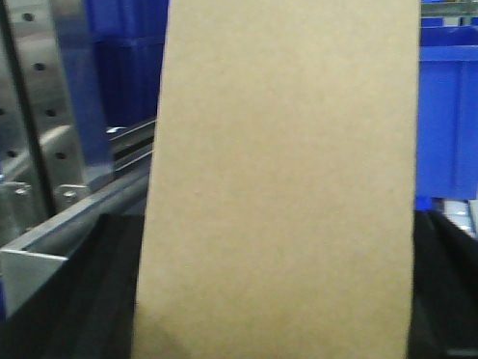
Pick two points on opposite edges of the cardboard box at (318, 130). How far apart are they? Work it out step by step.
Real size ~ 4.7 cm
Endpoints: (156, 125), (415, 133)
Size in the image = sqrt((415 - 156)**2 + (133 - 125)**2) = 259 px
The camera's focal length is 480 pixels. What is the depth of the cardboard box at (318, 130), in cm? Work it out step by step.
Depth = focal length * real size / size in the image = 480 * 4.7 / 259 = 8.7 cm
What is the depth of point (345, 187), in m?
0.08
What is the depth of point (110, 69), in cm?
86.4
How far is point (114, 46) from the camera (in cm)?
84.4
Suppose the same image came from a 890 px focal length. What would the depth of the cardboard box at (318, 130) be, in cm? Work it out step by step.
Depth = focal length * real size / size in the image = 890 * 4.7 / 259 = 16.2 cm
